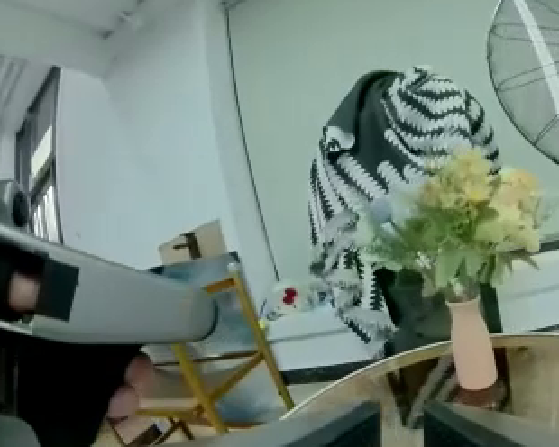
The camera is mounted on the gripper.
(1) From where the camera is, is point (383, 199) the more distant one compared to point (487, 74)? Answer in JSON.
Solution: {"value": false}
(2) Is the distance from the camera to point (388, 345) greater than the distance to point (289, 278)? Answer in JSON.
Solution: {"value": false}
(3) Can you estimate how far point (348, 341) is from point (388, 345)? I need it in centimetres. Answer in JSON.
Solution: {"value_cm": 56.0}
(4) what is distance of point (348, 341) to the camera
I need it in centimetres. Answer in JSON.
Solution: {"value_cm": 119.4}
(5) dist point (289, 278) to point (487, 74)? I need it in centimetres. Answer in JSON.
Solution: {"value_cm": 150.5}
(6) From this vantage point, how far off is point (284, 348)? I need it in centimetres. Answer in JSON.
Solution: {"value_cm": 139.3}
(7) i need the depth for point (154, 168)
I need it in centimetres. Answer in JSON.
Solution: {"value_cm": 186.5}
